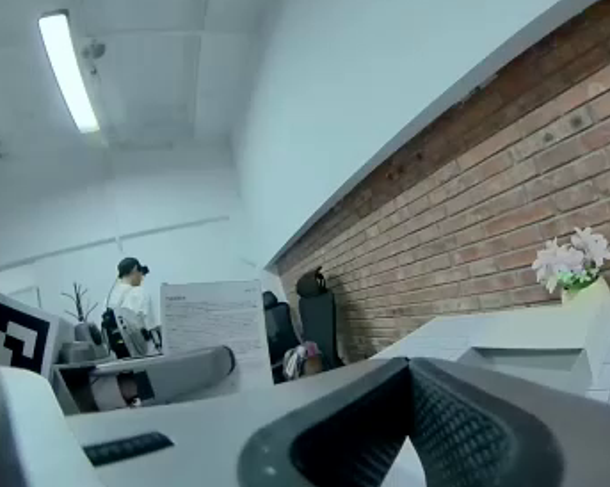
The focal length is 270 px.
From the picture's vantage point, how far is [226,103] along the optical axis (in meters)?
3.005

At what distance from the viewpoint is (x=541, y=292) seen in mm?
563

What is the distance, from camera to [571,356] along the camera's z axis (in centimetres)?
26.2

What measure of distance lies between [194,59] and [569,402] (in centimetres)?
309.5

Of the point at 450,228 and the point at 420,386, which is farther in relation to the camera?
the point at 450,228

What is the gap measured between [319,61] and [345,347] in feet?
6.108

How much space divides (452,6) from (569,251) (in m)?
0.712

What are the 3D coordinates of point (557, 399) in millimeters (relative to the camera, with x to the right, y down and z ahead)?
(67, 48, 48)

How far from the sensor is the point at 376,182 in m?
1.189

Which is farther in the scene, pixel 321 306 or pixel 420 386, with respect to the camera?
pixel 321 306

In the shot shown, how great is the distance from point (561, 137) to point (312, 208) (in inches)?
50.07

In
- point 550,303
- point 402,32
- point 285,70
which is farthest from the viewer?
point 285,70

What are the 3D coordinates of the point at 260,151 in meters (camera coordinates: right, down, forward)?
(-0.408, -0.778, 2.359)

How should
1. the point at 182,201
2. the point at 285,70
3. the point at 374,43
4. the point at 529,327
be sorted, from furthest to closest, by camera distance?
the point at 182,201 > the point at 285,70 > the point at 374,43 > the point at 529,327

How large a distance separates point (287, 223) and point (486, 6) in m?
1.759

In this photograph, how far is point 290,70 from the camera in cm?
150.7

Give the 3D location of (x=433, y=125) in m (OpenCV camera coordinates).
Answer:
(0.423, -0.421, 0.812)

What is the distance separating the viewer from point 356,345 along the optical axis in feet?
5.900

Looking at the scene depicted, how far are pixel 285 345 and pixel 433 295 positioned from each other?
2.140m

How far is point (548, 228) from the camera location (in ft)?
1.683

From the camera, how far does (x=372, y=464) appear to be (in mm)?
80

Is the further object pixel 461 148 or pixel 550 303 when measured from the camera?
pixel 461 148

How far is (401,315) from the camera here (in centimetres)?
124.1
